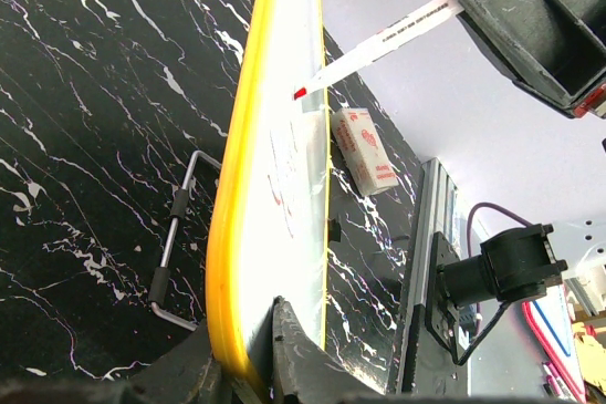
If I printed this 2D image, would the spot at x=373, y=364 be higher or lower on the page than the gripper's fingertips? Lower
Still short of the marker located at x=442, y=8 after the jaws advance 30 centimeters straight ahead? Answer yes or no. No
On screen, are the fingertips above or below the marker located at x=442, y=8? Below
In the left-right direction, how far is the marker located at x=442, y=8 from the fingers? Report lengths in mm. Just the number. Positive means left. -84
